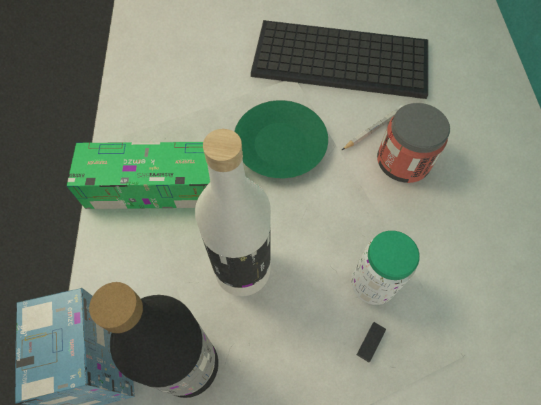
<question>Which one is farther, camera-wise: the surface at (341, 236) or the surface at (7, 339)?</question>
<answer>surface at (7, 339)</answer>
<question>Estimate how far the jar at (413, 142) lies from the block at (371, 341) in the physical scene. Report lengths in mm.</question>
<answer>266</answer>
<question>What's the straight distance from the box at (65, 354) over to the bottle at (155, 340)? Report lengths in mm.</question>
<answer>125</answer>
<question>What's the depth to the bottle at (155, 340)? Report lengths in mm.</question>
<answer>344</answer>
